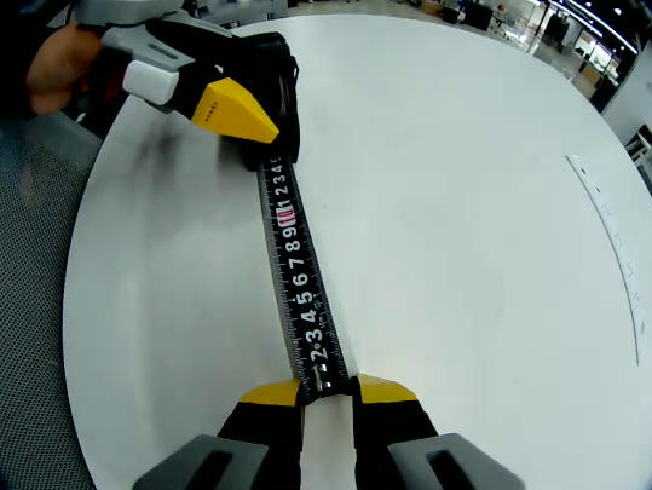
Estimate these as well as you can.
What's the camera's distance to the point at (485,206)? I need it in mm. 172mm
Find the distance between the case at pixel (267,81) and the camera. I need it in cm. 12.8cm
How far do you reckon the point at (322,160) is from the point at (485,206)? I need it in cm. 13.2cm
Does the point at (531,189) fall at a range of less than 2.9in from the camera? nope
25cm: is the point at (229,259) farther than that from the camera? nope
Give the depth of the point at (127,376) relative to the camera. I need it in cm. 11.6cm
